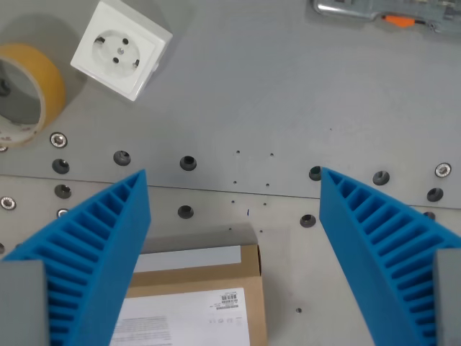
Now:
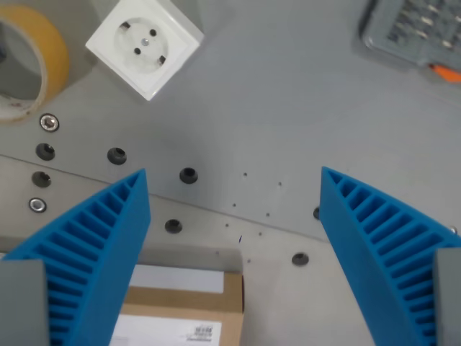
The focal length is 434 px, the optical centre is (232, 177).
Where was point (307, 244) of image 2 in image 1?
[312, 206]
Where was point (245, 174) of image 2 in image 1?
[237, 151]
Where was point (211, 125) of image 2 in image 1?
[197, 113]
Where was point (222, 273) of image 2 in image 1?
[238, 246]
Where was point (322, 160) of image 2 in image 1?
[304, 124]
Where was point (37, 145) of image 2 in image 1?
[52, 162]
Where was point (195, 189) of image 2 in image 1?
[196, 175]
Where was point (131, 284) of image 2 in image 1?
[157, 269]
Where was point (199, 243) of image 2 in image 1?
[212, 223]
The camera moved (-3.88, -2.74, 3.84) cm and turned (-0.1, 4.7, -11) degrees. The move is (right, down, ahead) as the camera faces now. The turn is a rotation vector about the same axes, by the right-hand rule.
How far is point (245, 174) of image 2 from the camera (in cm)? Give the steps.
Same point in image 1: (237, 151)
Lens distortion: small
Without the rotation = (237, 151) rotated by (0.1, -4.7, 11) degrees = (207, 148)
Parallax in x = 207 - 245 = -38 px
Pixels from centre = 207 - 232 = -25 px
Depth = (focal length * move right - pixels from centre * move ahead) / parallax = (434 * (-3.88) - (-25) * 3.84) / (-38) = (-1683.92 - (-96)) / (-38) = -1587.92 / (-38) = 41.8 cm
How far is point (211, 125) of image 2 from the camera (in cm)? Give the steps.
Same point in image 1: (197, 113)
Lens distortion: small
Without the rotation = (197, 113) rotated by (0.1, -4.7, 11) degrees = (174, 103)
Parallax in x = 174 - 211 = -37 px
Pixels from centre = 174 - 232 = -58 px
Depth = (focal length * move right - pixels from centre * move ahead) / parallax = (434 * (-3.88) - (-58) * 3.84) / (-37) = (-1683.92 - (-222.72)) / (-37) = -1461.2 / (-37) = 39.5 cm
